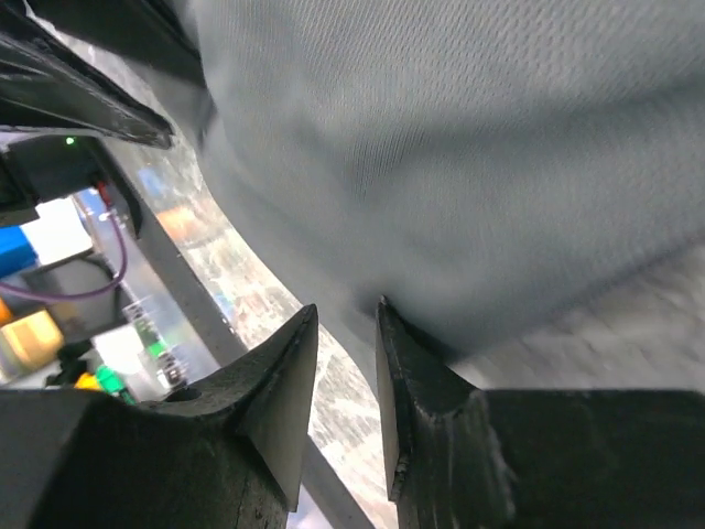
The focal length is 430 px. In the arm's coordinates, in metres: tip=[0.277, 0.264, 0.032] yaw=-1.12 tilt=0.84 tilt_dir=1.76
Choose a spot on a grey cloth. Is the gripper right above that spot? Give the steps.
Grey cloth: at (476, 162)
Going straight down, the gripper lands at: (372, 298)
Gap right in the image ≈ 0.034 m
Gap up in the image ≈ 0.067 m
Image right, in the arm's axes = (cos(yaw), sin(yaw)) = (cos(-1.12), sin(-1.12)) = (0.436, -0.900)
Image up, in the arm's axes = (-sin(yaw), cos(yaw)) = (0.900, 0.436)
Move = gap right × image right + gap up × image up = 0.034 × (0.436, -0.900) + 0.067 × (0.900, 0.436) = (0.075, -0.001) m
Target = tip + move = (0.277, 0.264) + (0.075, -0.001) = (0.352, 0.263) m
Distance to move = √(0.075² + (-0.001)²) = 0.075 m
Lined up (within 0.02 m)? 0.075 ≥ 0.02, so no
